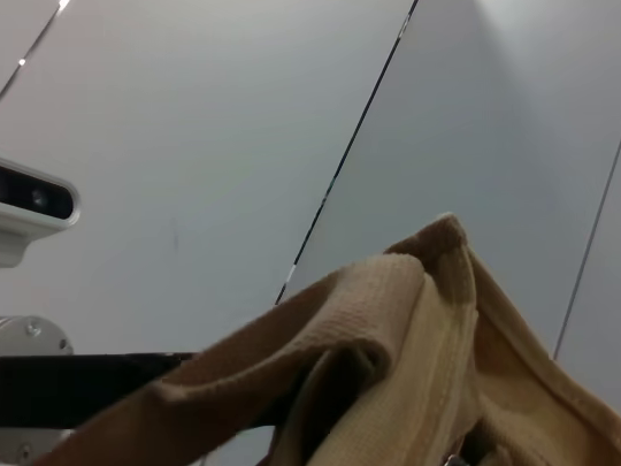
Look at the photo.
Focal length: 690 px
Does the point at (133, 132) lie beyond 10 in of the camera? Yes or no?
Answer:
yes
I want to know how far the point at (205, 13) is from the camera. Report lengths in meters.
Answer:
roughly 0.860 m
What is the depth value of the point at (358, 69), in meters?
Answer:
roughly 0.986 m
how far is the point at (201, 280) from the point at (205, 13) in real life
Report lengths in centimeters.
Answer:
roughly 32.7 cm
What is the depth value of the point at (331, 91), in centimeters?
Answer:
roughly 96.4 cm
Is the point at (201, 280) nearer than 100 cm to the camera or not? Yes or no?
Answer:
yes
